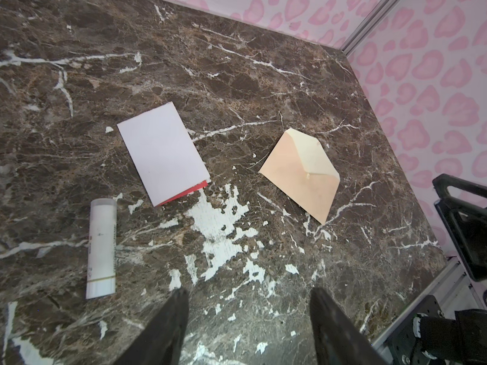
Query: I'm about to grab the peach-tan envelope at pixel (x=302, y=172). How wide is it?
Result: 15.9 cm
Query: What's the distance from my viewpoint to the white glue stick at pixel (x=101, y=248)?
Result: 21.8 cm
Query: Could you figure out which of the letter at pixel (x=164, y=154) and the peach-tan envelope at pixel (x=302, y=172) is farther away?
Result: the peach-tan envelope
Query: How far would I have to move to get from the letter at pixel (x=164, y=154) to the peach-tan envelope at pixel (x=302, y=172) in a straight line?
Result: 25.3 cm
